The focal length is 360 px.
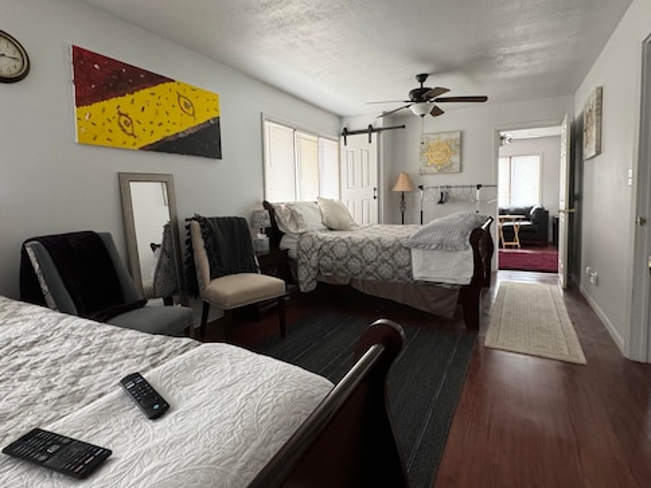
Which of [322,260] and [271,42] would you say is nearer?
[271,42]

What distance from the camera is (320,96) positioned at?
434cm

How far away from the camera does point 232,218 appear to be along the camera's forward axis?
312 centimetres

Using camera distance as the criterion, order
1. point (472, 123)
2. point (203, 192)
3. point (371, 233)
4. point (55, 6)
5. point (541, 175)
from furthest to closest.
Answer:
point (541, 175) → point (472, 123) → point (371, 233) → point (203, 192) → point (55, 6)

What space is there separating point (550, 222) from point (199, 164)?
22.6ft

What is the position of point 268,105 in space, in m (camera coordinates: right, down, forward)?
(-0.62, -1.51, 3.89)

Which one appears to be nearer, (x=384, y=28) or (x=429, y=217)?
(x=384, y=28)

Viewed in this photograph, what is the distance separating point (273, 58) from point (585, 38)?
8.44ft

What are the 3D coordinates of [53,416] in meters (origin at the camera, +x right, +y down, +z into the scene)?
(-0.57, 0.36, 0.79)

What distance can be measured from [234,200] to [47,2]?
190 centimetres

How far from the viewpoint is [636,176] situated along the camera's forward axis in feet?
7.25

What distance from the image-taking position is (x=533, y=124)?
4667 mm

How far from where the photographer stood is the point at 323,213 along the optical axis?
419 centimetres

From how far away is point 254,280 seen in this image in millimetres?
2839

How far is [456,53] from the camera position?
307 centimetres

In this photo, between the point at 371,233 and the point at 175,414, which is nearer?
the point at 175,414

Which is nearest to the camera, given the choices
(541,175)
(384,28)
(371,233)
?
(384,28)

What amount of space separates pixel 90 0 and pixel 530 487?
11.2 ft

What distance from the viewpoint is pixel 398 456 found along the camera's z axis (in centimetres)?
96

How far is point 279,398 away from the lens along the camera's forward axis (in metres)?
0.81

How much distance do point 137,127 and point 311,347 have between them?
203 centimetres

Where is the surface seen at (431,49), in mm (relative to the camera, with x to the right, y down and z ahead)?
(895, -1655, 2974)

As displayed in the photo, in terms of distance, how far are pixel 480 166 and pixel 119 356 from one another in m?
5.12
